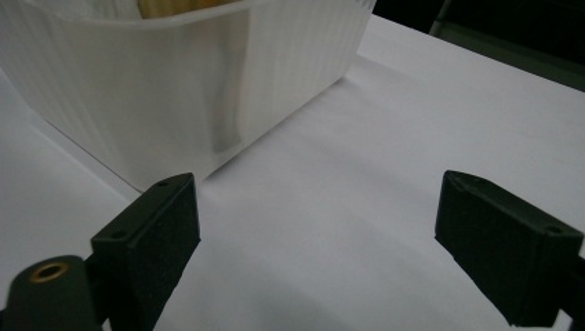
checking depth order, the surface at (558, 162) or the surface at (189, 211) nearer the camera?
The surface at (189, 211).

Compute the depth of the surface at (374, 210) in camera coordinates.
7.0 inches.

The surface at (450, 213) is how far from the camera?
3.7 inches.

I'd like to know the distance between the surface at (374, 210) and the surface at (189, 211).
4.8 inches.

